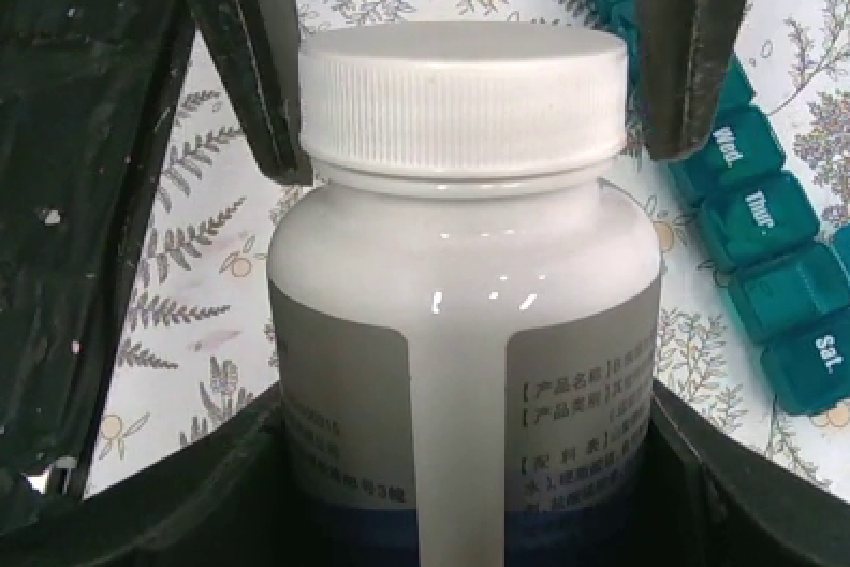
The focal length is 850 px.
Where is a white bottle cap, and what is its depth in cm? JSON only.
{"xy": [458, 97], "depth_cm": 8.5}
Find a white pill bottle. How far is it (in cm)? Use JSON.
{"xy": [466, 282], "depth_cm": 9.0}
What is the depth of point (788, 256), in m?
0.313
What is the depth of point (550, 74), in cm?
8.6
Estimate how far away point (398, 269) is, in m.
0.091
